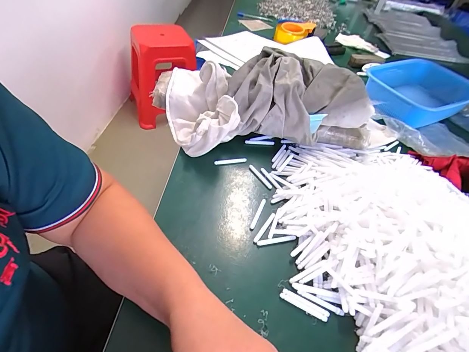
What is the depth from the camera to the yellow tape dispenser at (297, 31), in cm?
93.2
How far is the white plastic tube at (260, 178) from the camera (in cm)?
46.5
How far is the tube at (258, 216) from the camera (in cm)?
41.1
